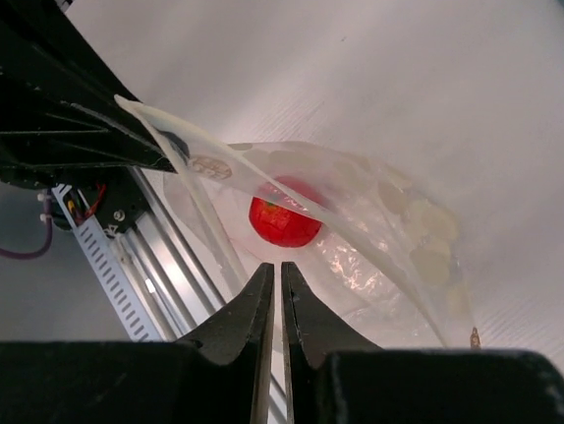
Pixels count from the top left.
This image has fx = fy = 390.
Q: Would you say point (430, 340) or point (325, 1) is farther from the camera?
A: Point (325, 1)
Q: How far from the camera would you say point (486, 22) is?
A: 34 cm
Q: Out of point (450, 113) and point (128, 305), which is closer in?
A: Point (450, 113)
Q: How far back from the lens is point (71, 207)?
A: 52 cm
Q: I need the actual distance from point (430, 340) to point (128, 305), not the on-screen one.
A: 35 cm
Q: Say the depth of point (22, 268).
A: 55 cm
